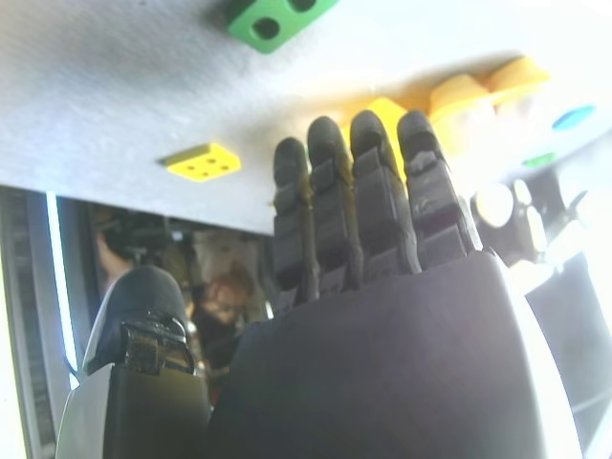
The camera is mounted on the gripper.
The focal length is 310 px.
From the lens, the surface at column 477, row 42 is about 18.4 centimetres away.
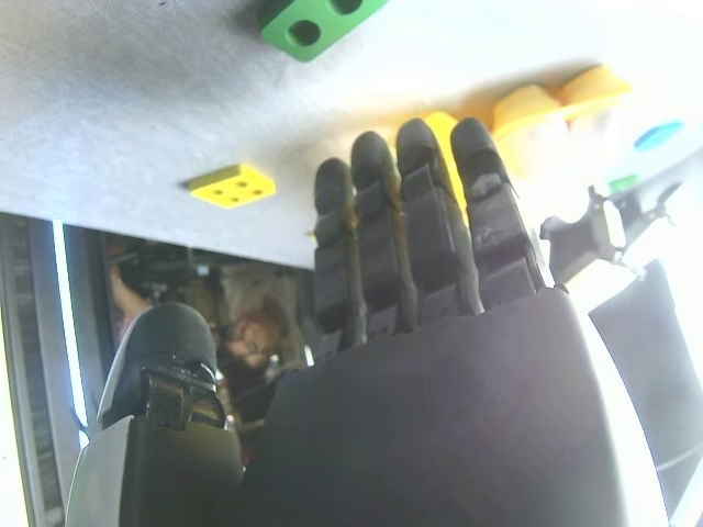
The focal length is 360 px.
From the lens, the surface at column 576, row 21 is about 16.9 centimetres away.
